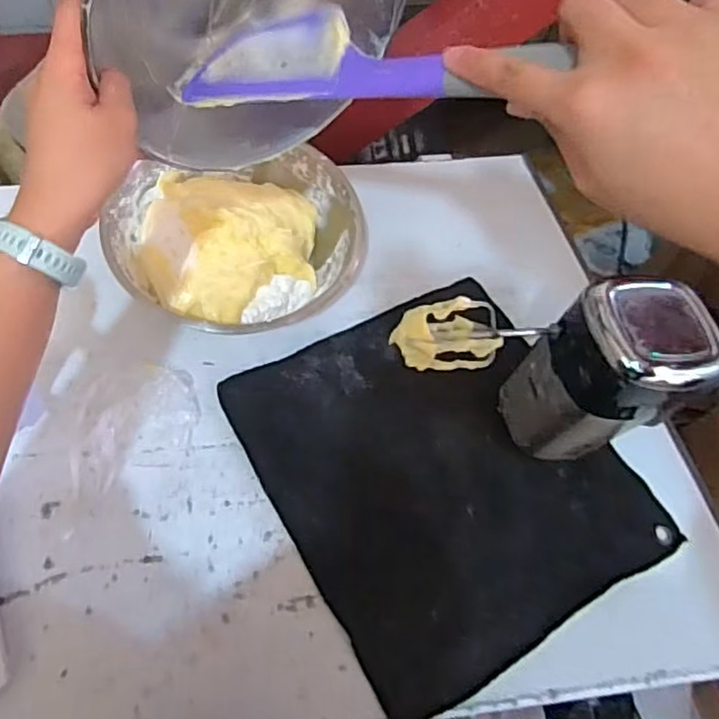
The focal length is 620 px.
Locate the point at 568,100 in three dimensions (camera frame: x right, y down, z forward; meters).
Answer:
(0.082, -0.106, 0.251)

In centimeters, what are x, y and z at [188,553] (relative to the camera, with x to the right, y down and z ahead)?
(-14.2, 15.0, 51.6)

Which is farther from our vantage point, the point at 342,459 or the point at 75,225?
the point at 342,459

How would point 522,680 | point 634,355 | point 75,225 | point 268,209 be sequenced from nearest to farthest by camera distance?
point 75,225
point 634,355
point 522,680
point 268,209

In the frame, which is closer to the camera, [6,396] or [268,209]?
[6,396]

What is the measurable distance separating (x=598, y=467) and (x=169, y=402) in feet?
1.247

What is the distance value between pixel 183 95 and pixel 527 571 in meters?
0.457

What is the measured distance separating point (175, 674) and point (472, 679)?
0.699 feet

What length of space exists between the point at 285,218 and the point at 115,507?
30.4 cm

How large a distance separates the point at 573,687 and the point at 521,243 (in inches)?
15.90

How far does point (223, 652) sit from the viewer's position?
49.4 centimetres

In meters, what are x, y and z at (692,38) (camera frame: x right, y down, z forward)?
(0.120, -0.120, 0.234)

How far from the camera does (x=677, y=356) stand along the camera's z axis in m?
0.460

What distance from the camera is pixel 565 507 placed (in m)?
0.601

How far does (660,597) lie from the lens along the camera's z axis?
58.5cm

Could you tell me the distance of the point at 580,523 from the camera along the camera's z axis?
1.967ft

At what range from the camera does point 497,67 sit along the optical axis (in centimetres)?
27.7

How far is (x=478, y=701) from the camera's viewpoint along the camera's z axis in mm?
522

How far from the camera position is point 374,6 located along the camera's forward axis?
40.7 centimetres

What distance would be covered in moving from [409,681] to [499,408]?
234mm

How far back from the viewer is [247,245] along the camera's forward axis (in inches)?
21.89

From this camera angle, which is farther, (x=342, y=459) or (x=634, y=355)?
(x=342, y=459)

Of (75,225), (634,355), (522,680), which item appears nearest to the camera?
(75,225)
